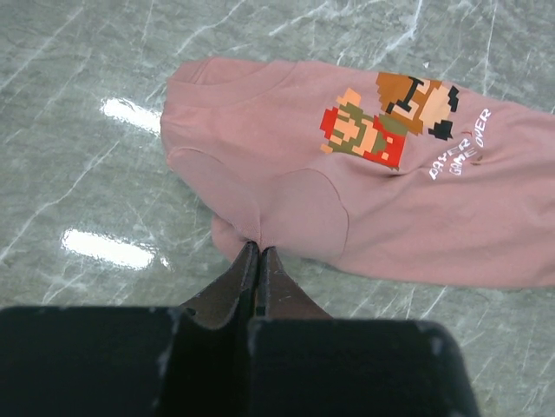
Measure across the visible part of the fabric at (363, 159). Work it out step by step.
Physical span: about 23.0 cm
Edge pixels: (349, 271), (374, 72)
Span in pixels = sqrt((374 - 349)^2 + (271 - 72)^2) = 201 px
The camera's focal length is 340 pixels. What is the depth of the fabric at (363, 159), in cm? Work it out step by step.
Distance from the camera = focal length * physical span / span in pixels = 340 * 23.0 / 201 = 38.9 cm
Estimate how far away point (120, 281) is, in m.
0.349
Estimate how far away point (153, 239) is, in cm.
35.3
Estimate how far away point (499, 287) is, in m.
0.451
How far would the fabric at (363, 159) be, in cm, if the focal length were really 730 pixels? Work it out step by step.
Distance from the camera = focal length * physical span / span in pixels = 730 * 23.0 / 201 = 83.5 cm
